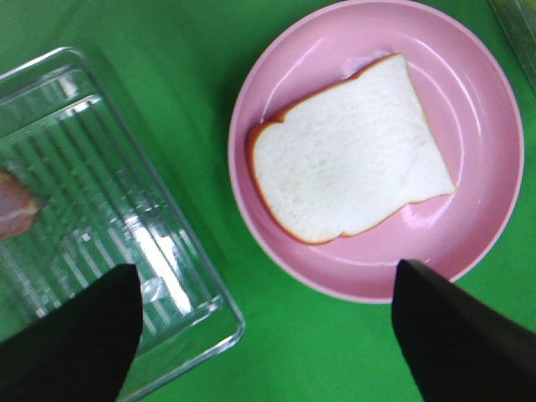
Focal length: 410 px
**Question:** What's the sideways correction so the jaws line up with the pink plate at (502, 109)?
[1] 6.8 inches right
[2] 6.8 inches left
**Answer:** [1]

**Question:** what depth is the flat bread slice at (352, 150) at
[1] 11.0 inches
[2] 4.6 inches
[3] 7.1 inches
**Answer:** [1]

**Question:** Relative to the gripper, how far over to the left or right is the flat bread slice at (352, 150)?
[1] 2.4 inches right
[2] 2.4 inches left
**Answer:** [1]

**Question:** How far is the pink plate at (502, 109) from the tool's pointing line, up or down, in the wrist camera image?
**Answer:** 0.6 inches up

